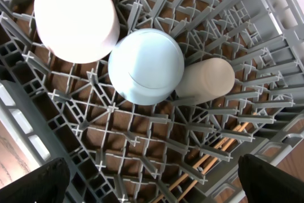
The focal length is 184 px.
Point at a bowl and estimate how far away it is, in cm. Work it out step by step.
Position in the image: (147, 64)
Edges: (119, 93), (173, 39)
Apparent span = sqrt((173 - 119)^2 + (93 - 39)^2) = 76 px
Actual span: about 11.2 cm
Distance = focal length * actual span / apparent span = 184 * 11.2 / 76 = 27.1 cm
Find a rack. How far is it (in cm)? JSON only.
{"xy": [110, 107], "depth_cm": 31.2}
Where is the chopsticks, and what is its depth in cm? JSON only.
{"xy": [210, 163], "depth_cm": 34.8}
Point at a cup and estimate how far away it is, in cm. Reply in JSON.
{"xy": [206, 81], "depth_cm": 26.5}
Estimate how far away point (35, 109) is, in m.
0.283
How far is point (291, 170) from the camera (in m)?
0.427
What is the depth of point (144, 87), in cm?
25.0
